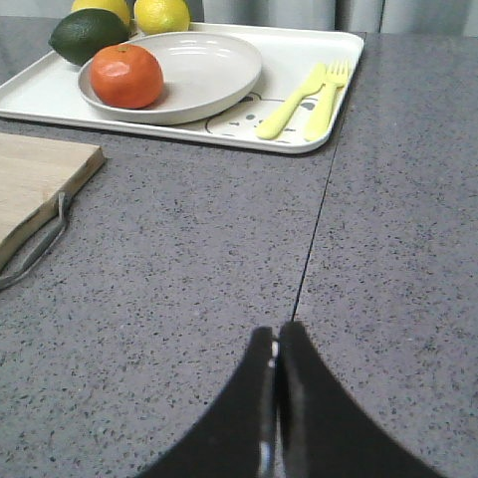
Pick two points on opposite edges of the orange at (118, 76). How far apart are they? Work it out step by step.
Actual span ≈ 6.9 cm
Edge pixels: (90, 76), (162, 76)
Span in pixels = 162 − 90 = 72 px
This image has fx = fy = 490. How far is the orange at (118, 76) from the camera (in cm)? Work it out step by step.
Distance = focal length × actual span ÷ span in pixels = 490 × 6.9 ÷ 72 = 47.0 cm
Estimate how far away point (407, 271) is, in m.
0.339
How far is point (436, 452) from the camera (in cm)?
24.9
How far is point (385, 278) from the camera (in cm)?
33.6
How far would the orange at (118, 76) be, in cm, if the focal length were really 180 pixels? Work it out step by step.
Distance = focal length × actual span ÷ span in pixels = 180 × 6.9 ÷ 72 = 17.2 cm
